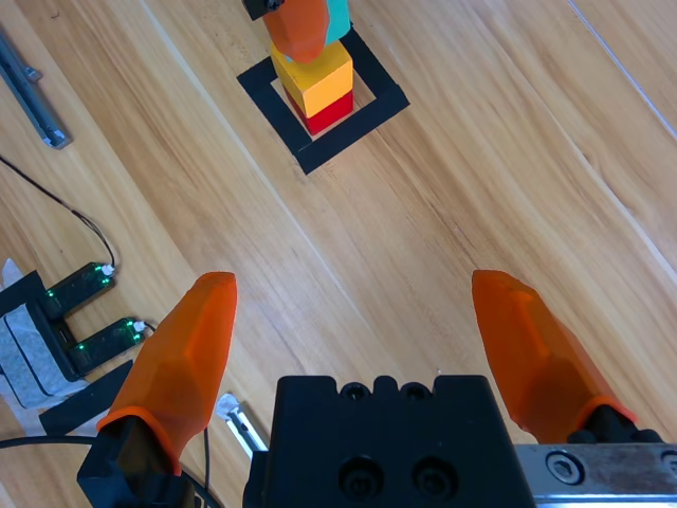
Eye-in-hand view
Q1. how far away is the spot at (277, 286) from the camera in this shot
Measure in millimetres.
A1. Estimated at 332 mm.

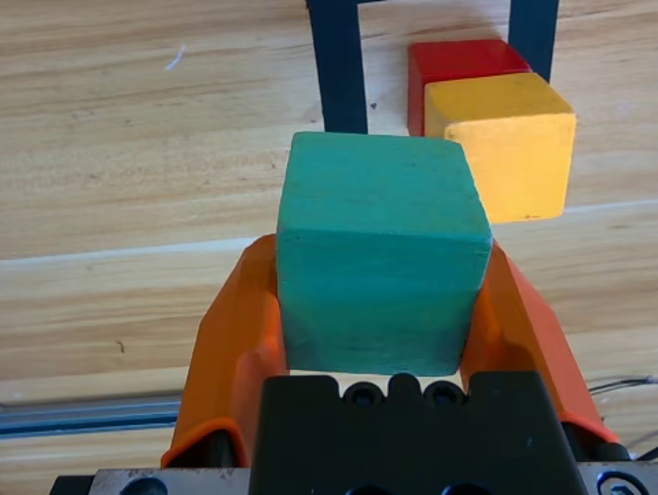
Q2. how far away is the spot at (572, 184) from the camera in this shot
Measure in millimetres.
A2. Estimated at 265 mm.

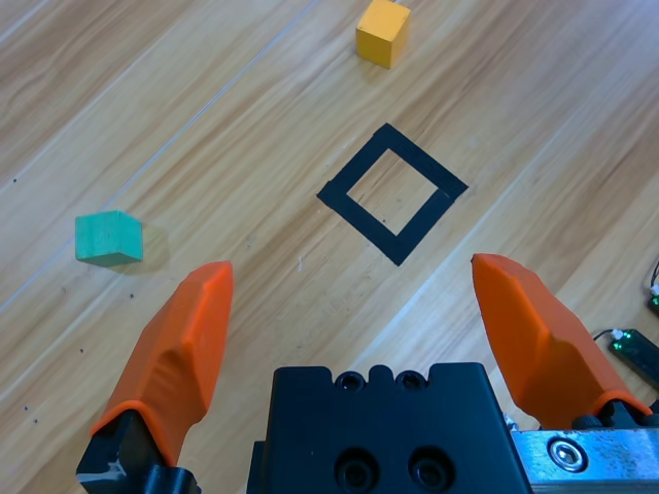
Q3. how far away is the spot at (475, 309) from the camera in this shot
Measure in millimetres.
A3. Estimated at 356 mm.

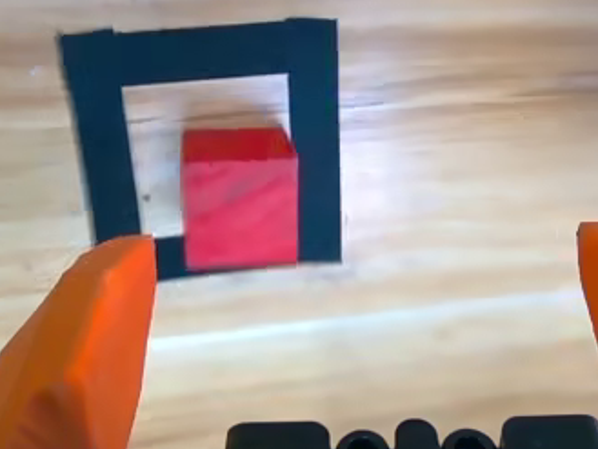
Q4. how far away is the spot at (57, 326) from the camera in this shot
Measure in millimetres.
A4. Estimated at 106 mm.

